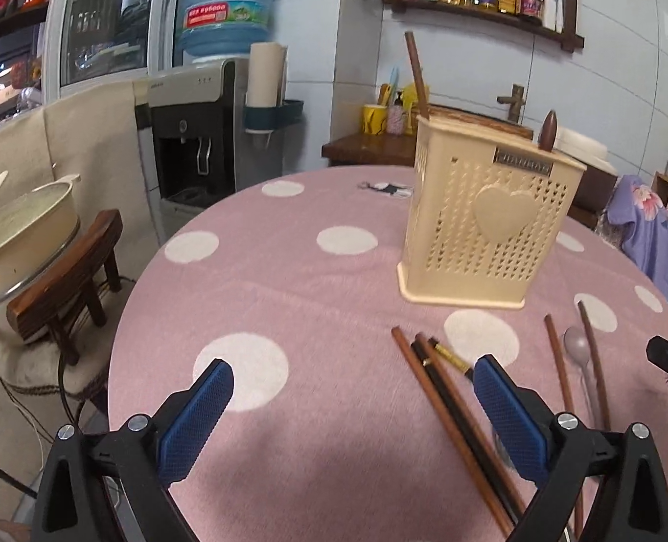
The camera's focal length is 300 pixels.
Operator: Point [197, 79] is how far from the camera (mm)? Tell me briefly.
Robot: 567 millimetres, roughly.
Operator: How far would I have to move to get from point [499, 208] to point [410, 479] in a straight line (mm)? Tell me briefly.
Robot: Close to 198 millimetres.
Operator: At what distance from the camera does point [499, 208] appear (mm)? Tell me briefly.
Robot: Depth: 201 millimetres.
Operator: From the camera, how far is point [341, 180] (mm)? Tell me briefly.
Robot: It's 530 millimetres away.
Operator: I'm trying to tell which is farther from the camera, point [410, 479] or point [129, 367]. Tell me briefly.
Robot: It would be point [129, 367].
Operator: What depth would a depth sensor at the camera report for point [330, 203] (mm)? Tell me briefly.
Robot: Roughly 437 millimetres.
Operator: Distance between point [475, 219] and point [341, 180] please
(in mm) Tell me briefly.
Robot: Looks like 357 millimetres.
